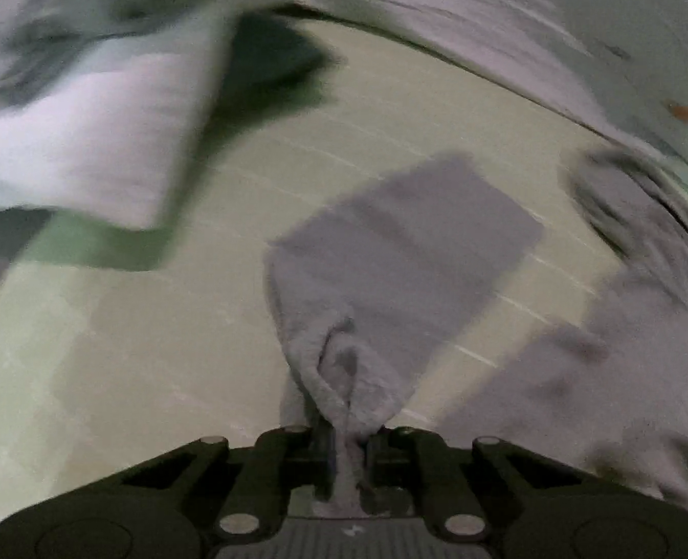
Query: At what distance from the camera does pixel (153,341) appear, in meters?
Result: 0.176
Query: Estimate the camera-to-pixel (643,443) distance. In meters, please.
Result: 0.151
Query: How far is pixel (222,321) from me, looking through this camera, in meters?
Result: 0.187
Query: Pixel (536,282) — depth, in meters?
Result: 0.227
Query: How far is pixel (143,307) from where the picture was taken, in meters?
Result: 0.185
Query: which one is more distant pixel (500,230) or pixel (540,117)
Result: pixel (540,117)
